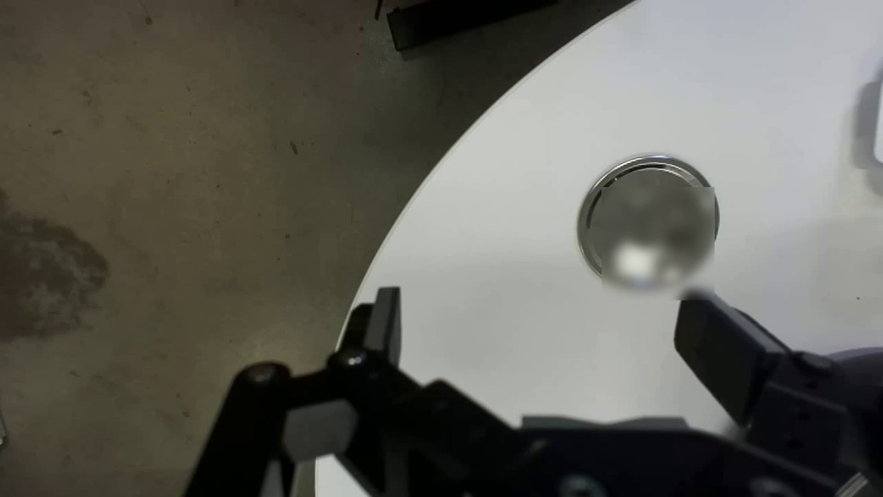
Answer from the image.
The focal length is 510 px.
The small silver metal lid at (648, 221) is roughly 10.3 cm across.
